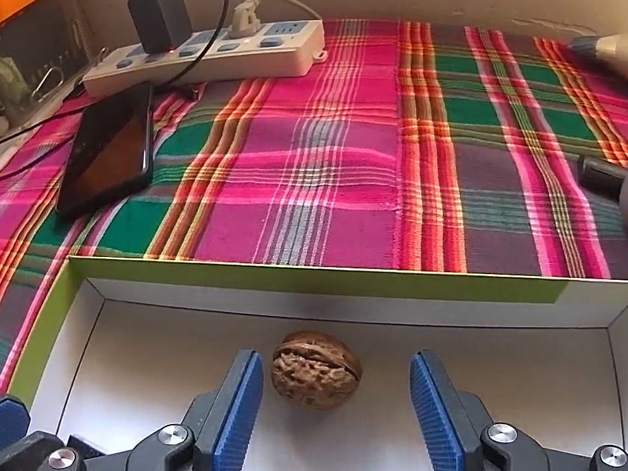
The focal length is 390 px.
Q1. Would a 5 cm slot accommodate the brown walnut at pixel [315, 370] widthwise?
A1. yes

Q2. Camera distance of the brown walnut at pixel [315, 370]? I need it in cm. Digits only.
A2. 11.9

